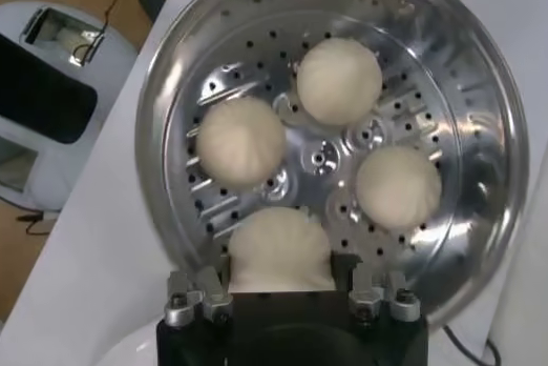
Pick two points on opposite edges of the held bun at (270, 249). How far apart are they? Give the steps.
Physical size ≈ 6.9 cm
Edge pixels: (228, 250), (331, 248)
Size in pixels = √((331 - 228)² + (250 - 248)²) = 103 px
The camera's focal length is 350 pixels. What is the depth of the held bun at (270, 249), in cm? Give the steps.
Distance = focal length · physical size / size in pixels = 350 · 6.9 / 103 = 23.4 cm
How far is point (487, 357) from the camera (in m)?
0.47
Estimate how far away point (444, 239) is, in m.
0.31
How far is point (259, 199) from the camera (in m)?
0.31
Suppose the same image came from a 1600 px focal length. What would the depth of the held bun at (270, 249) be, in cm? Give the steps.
Distance = focal length · physical size / size in pixels = 1600 · 6.9 / 103 = 107.2 cm
